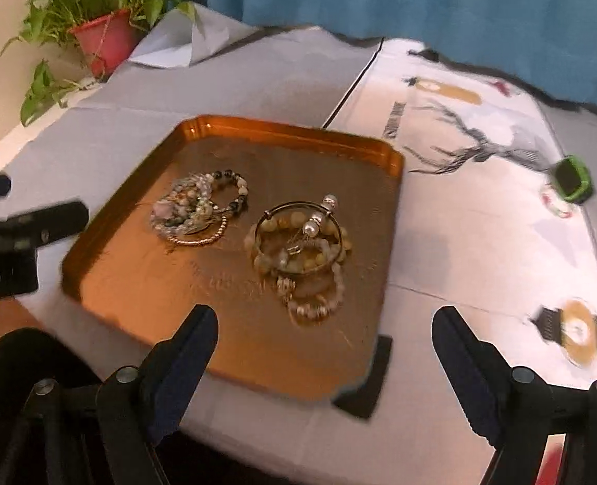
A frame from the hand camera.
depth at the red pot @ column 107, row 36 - 46 centimeters.
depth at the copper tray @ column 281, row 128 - 33 centimeters.
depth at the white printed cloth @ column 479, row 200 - 27 centimeters.
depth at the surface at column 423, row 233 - 25 centimeters.
